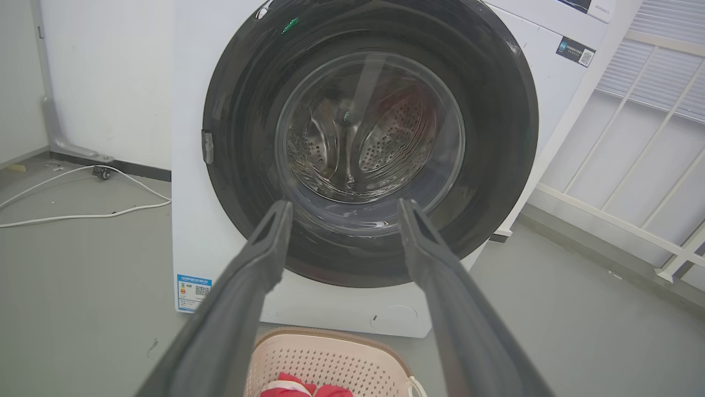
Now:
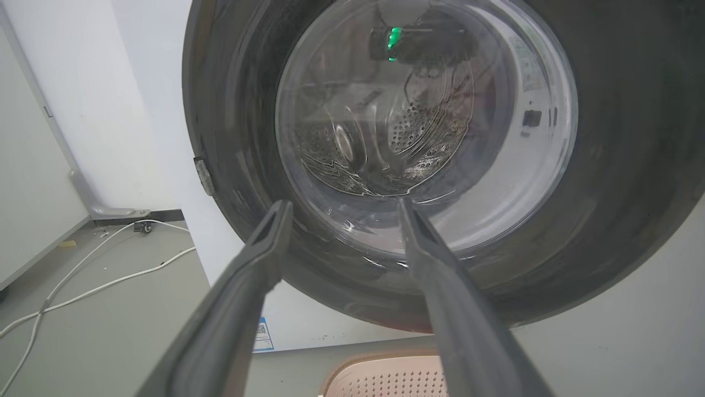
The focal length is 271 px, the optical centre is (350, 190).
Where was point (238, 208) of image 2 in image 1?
[225, 180]
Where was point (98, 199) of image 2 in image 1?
[63, 133]
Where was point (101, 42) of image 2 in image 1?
out of view
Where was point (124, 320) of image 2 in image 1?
[64, 256]
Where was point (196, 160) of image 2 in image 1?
[204, 131]
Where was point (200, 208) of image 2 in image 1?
[191, 172]
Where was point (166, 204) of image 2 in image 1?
[133, 156]
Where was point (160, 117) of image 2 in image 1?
[183, 89]
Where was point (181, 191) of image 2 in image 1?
[179, 152]
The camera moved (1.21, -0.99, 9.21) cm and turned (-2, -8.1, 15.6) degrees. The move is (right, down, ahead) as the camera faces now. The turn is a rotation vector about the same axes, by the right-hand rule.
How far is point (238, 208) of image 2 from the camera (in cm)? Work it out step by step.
Match in image 1: (225, 180)
Lens distortion: small
With the camera's turn undone = (225, 180) rotated by (2, 8.1, -15.6) degrees = (269, 199)
Disparity in x = 269 − 238 = 31 px
Pixels from centre = 269 − 350 = -81 px
Depth = (focal length × move right − pixels from centre × move ahead) / disparity = (271 × 1.21 − (-81) × 9.21) / 31 = (327.91 − (-746.01)) / 31 = 1073.92 / 31 = 34.6 cm
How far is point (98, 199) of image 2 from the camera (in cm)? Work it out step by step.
Match in image 1: (63, 133)
Lens distortion: too large to triangulate
Depth ≈ 98.3 cm
